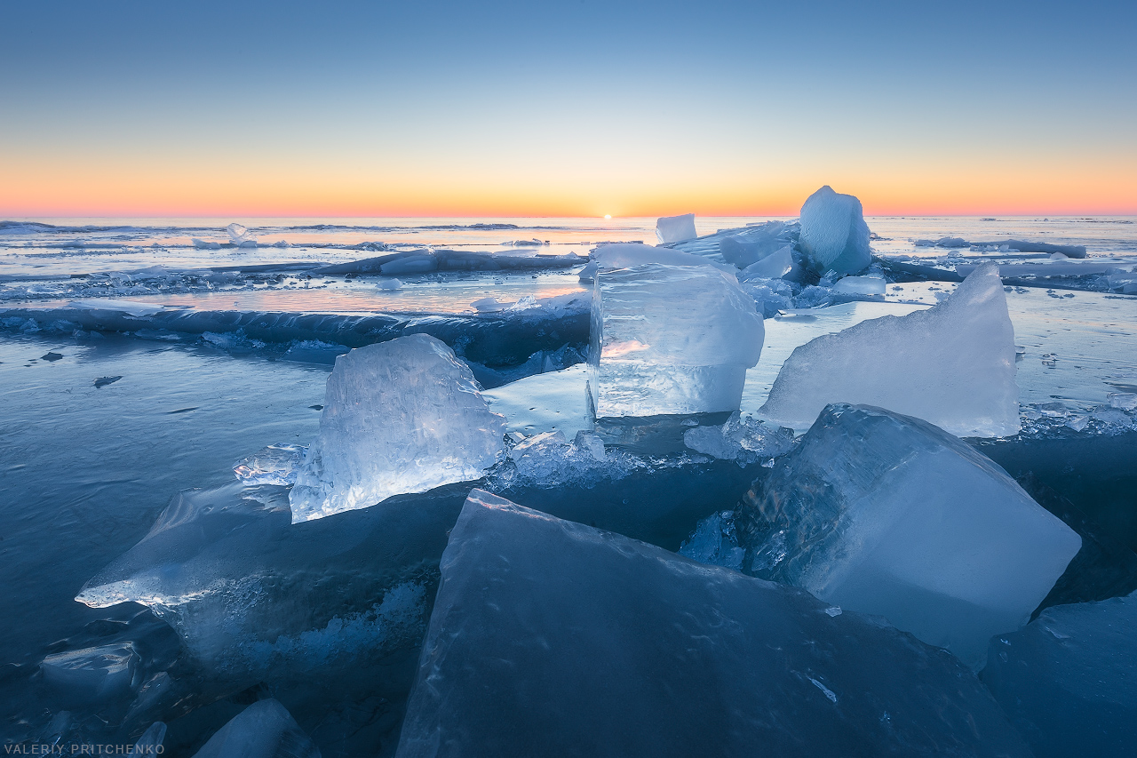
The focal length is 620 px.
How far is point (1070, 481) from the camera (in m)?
1.255
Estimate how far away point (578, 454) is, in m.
1.221
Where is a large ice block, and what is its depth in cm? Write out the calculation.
Pixel: (283, 577)
Edges: (78, 594), (430, 574)
Size in pixels = sqrt((430 - 78)^2 + (594 - 574)^2) = 353 px
Actual size: about 56.4 cm
Distance from the camera = focal length * actual size / size in pixels = 620 * 56.4 / 353 = 99.1 cm
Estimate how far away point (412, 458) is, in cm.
115.4
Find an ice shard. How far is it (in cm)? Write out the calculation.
Pixel: (665, 658)
Edges: (433, 621), (1020, 740)
Size in pixels = sqrt((1020 - 433)^2 + (740 - 621)^2) = 599 px
Actual size: about 68.3 cm
Distance from the camera = focal length * actual size / size in pixels = 620 * 68.3 / 599 = 70.7 cm
